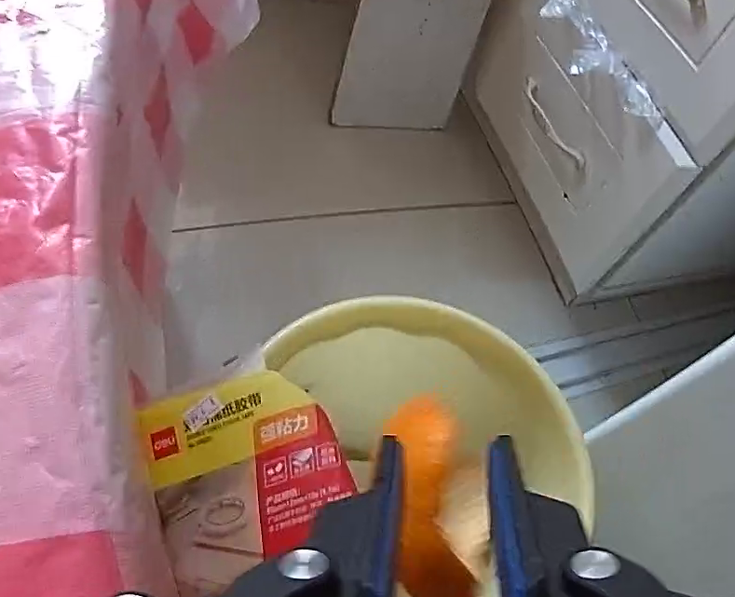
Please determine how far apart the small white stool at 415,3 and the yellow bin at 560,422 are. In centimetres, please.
52 cm
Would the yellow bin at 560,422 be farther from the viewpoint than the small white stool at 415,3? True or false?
False
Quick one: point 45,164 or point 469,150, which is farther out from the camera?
point 469,150
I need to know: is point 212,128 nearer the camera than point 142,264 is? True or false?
False
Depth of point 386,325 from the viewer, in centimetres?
About 35 cm.
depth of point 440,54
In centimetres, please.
Its depth is about 70 cm.
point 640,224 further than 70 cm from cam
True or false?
False
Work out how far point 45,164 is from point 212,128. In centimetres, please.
About 63 cm.
